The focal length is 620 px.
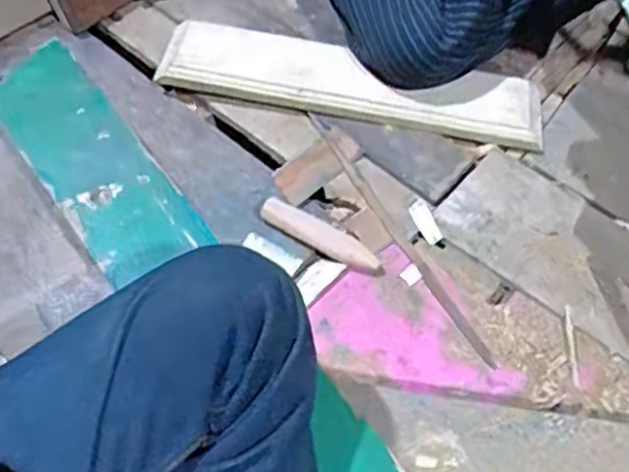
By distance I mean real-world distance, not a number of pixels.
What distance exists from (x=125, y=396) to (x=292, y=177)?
1.457 ft

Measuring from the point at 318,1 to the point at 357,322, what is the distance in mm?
524

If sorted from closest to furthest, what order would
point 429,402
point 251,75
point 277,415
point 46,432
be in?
point 46,432, point 277,415, point 429,402, point 251,75

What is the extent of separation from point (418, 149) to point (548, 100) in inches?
8.58

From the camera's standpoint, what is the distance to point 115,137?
614 mm

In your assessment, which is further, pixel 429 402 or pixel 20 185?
pixel 20 185

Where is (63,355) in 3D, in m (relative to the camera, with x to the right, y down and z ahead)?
(-0.152, 0.073, 0.378)

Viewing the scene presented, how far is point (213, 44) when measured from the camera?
0.81 metres

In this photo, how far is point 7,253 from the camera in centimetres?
69.8

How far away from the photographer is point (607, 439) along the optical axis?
0.54m

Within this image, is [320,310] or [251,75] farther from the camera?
[251,75]

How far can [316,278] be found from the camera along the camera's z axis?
2.339ft

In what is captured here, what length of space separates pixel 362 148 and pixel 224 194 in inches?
7.07

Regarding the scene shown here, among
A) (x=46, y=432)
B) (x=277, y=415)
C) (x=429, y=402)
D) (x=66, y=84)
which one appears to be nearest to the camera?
(x=46, y=432)

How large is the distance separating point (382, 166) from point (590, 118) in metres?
0.30

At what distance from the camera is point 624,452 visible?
539mm

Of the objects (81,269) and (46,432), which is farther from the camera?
(81,269)

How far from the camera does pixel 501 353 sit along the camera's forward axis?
26.34 inches

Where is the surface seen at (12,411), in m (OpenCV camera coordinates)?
(-0.173, 0.100, 0.358)

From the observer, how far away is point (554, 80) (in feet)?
2.87

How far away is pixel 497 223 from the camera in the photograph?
2.411ft

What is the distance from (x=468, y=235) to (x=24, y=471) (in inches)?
20.60

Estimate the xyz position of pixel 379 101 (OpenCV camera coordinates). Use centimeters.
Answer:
(8.2, -17.1, 79.2)
